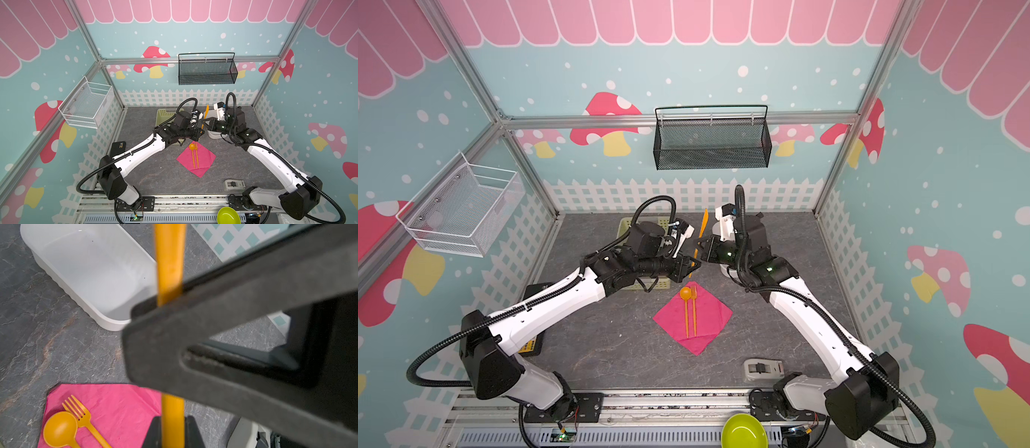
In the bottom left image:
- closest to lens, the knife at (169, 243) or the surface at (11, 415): knife at (169, 243)
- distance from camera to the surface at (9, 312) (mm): 296
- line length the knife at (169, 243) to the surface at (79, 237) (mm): 441
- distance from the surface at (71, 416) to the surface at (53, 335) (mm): 129
